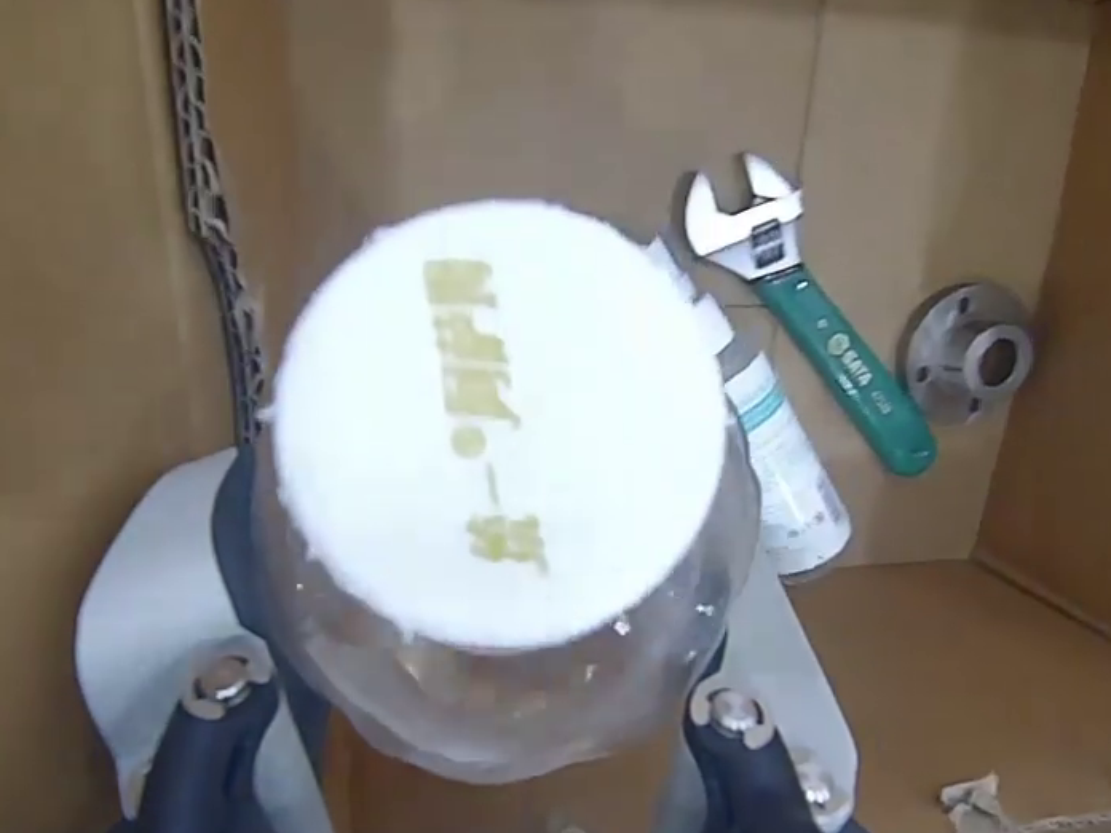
- Would the round metal flange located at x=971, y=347 survive a crop that discards the left half of the image?
= yes
- Which side edge of the image is the round metal flange close to, left or right?
= right
